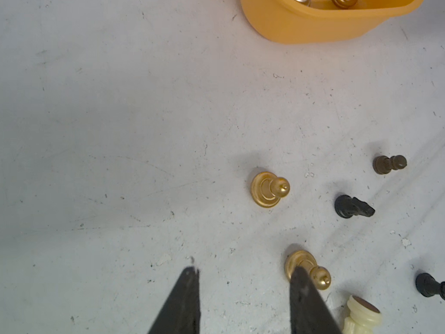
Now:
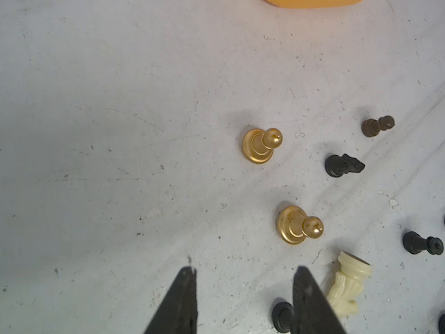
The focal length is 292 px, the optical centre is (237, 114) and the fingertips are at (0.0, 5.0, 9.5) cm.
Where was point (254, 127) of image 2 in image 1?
[263, 169]
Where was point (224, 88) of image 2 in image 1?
[233, 130]
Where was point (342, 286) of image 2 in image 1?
[351, 333]
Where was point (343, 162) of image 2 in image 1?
[353, 205]
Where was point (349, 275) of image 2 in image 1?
[359, 322]
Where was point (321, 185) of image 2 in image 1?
[331, 226]
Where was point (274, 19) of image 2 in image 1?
[284, 56]
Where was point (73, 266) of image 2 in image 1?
[87, 314]
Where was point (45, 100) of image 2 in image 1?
[62, 151]
